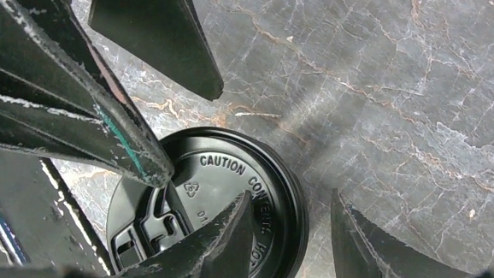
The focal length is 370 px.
The side offset from the fingertips to the black lid at (228, 165) works out to 2.7 centimeters left.
To be level with the black lid at (228, 165), the gripper must still advance 1.5 centimeters.
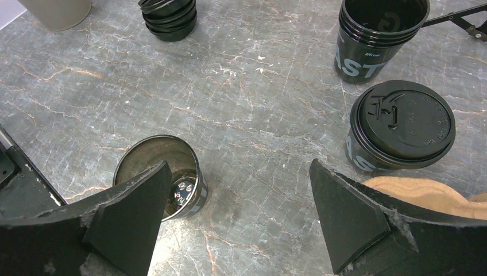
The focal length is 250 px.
The side offset from the fingertips to the top lid at (406, 120) works out to 15.3 centimeters right.
To be level with the top lid at (406, 120), the gripper must still advance 7.5 centimeters.
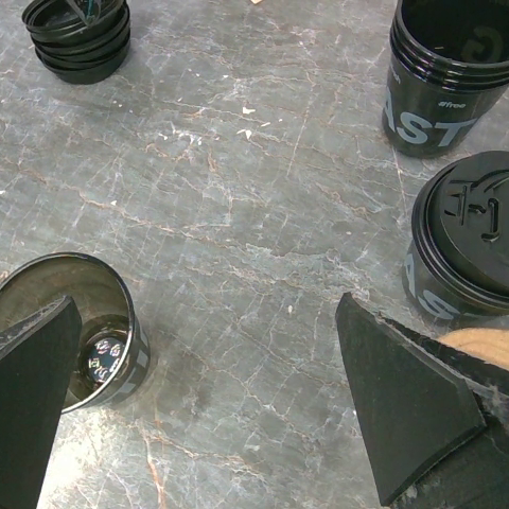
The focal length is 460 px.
The side offset from the fingertips to the black coffee cup at (468, 45) works out to 18.5 centimeters right.
To be level with the black coffee cup at (468, 45), the gripper must still advance 24.1 centimeters.
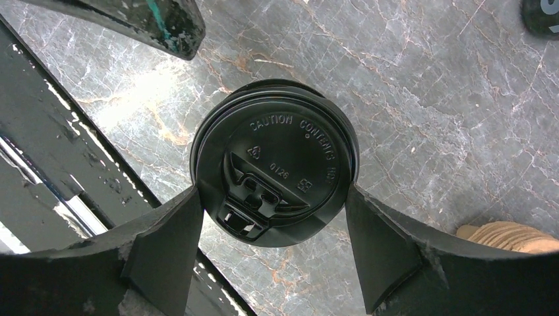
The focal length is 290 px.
To be level with the black lid at (274, 156), the gripper must still advance 0.8 centimeters.
